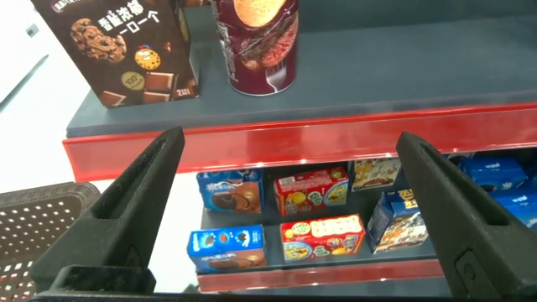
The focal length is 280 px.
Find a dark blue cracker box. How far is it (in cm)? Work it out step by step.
Position in the image: (230, 188)
Edges: (200, 193), (261, 190)
Apparent size = √((261 - 200)² + (193 - 190)²) = 61 px
True size ≈ 14.0 cm
Depth = focal length · true size / apparent size = 280 · 14.0 / 61 = 64.3 cm
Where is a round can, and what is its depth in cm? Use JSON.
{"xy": [256, 22], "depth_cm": 20.2}
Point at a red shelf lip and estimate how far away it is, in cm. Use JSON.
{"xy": [413, 268], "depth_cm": 55.6}
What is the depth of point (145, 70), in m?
0.228
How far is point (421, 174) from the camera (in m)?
0.107
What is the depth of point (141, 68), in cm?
22.7
